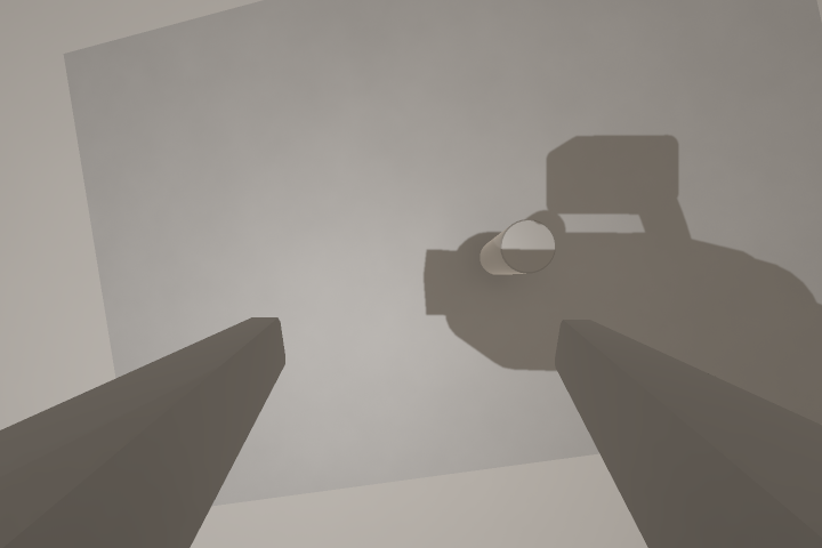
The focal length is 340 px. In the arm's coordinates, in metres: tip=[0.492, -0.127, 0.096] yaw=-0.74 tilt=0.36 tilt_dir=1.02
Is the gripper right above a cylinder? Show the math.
Cylinder: pixel (520, 249)
Spot straight below the gripper: (433, 302)
Error right in the image: about 0.041 m
Error up in the image: about 0.031 m
Image right, in the arm's axes = (cos(yaw), sin(yaw)) = (cos(-0.74), sin(-0.74)) = (0.738, -0.674)
Image up, in the arm's axes = (-sin(yaw), cos(yaw)) = (0.674, 0.738)
Move = error right * image right + error up * image up = 0.041 * (0.738, -0.674) + 0.031 * (0.674, 0.738) = (0.051, -0.005) m
Target = tip + move = (0.492, -0.127) + (0.051, -0.005) = (0.543, -0.132) m
Distance to move = sqrt(0.051^2 + (-0.005)^2) = 0.051 m
Lined up (within 0.02 m)? 0.051 >= 0.02, so no
